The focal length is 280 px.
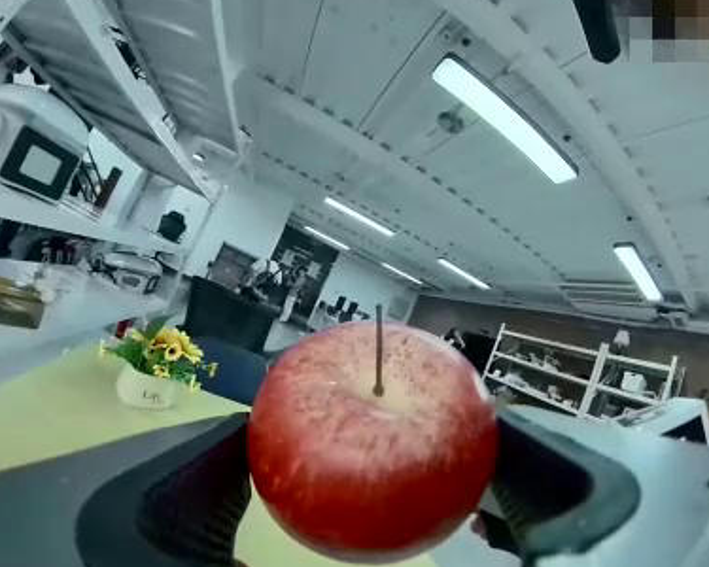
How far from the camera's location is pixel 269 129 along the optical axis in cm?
354.1

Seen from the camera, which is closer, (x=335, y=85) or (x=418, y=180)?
(x=335, y=85)

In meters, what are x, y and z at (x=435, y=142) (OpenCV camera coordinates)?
(0.774, -1.349, 2.498)

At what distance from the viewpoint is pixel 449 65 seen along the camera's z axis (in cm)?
127.0

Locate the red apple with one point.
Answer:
(375, 439)

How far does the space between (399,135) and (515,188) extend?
1.279 m

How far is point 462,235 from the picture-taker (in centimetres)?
415.1

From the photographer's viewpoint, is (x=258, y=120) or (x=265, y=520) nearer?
(x=265, y=520)

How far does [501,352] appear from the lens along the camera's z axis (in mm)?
4743

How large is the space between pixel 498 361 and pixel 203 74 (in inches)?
215.43

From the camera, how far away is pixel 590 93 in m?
1.238

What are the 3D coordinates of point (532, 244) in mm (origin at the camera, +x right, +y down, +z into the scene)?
(2381, -512, 3437)

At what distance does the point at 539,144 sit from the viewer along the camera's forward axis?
4.847ft

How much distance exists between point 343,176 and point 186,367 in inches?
155.59

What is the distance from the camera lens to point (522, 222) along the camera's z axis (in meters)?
3.059

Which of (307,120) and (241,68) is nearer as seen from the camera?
(241,68)

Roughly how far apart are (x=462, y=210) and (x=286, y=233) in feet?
12.643

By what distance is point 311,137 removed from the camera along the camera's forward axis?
10.912 ft
